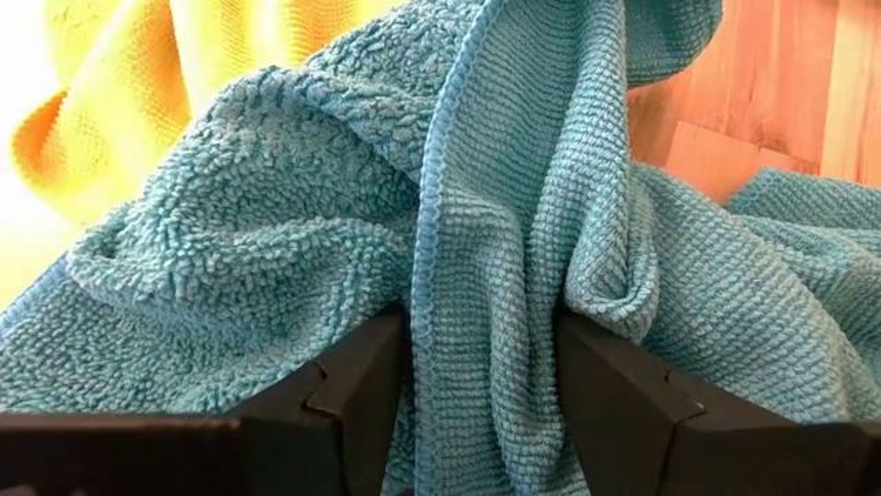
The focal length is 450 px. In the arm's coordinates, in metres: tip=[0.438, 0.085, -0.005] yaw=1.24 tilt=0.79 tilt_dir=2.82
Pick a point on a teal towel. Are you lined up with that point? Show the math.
Teal towel: pixel (344, 207)
Going straight down, the gripper lands at: (485, 330)
Gap right in the image ≈ -0.032 m
Gap up in the image ≈ 0.024 m
Image right, in the arm's axes = (cos(yaw), sin(yaw)) = (cos(1.24), sin(1.24)) = (0.325, 0.946)
Image up, in the arm's axes = (-sin(yaw), cos(yaw)) = (-0.946, 0.325)
Move = gap right · image right + gap up · image up = -0.032 · (0.325, 0.946) + 0.024 · (-0.946, 0.325) = (-0.033, -0.022) m
Goal = tip + move = (0.438, 0.085) + (-0.033, -0.022) = (0.405, 0.063) m
Distance to move = √((-0.033)² + (-0.022)²) = 0.040 m
Lined up (within 0.02 m)? 0.040 ≥ 0.02, so no
